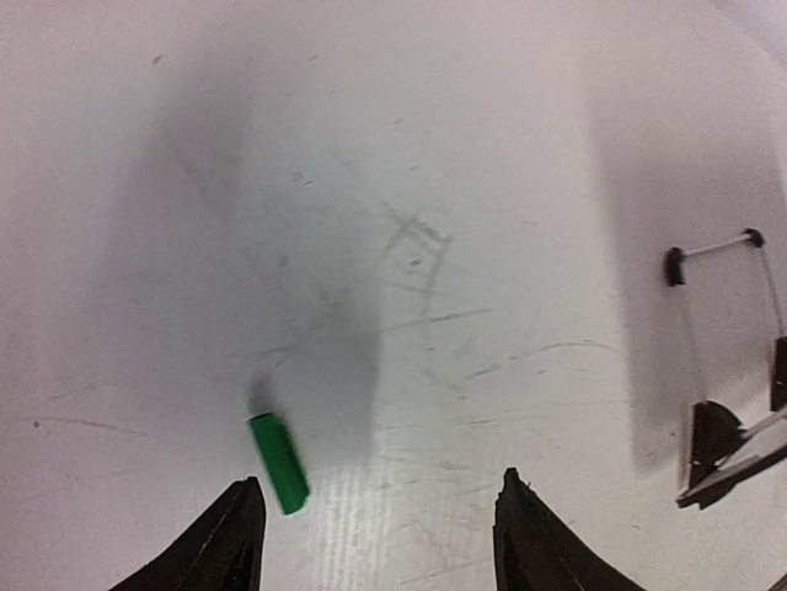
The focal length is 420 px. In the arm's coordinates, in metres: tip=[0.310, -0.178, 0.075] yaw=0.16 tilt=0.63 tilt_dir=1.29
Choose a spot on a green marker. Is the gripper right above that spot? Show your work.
Green marker: pixel (268, 431)
Where the gripper would land: (329, 432)
Gap right in the picture ~ -0.026 m
Gap up in the picture ~ 0.001 m
Picture right, in the arm's axes = (cos(yaw), sin(yaw)) = (cos(0.16), sin(0.16)) = (0.987, 0.159)
Picture up, in the arm's axes = (-sin(yaw), cos(yaw)) = (-0.159, 0.987)
Move = gap right * picture right + gap up * picture up = -0.026 * (0.987, 0.159) + 0.001 * (-0.159, 0.987) = (-0.026, -0.003) m
Target = tip + move = (0.310, -0.178) + (-0.026, -0.003) = (0.284, -0.181) m
Length of the move = sqrt((-0.026)**2 + (-0.003)**2) = 0.026 m
Lined up (within 0.02 m)? 0.026 >= 0.02, so no
